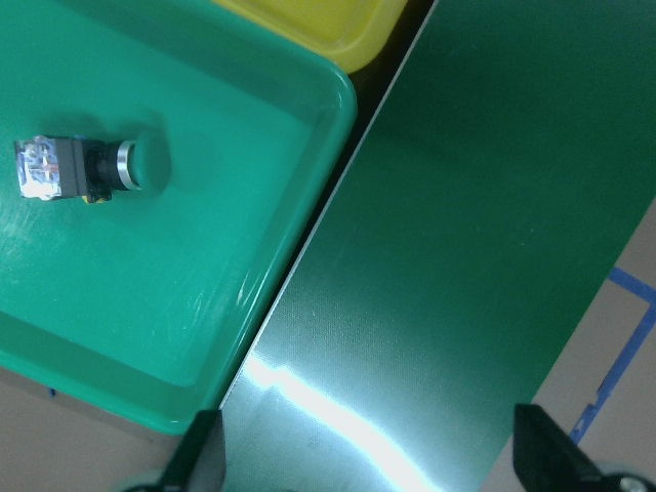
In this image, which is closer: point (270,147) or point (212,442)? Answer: Point (212,442) sits closer.
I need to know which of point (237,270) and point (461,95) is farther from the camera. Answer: Point (237,270) is deeper.
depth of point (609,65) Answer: Around 9.4 in.
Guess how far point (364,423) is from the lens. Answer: It's 10.3 in away.
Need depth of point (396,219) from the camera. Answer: About 9.7 in from the camera.
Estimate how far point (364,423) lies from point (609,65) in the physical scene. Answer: Looks like 8.9 in.
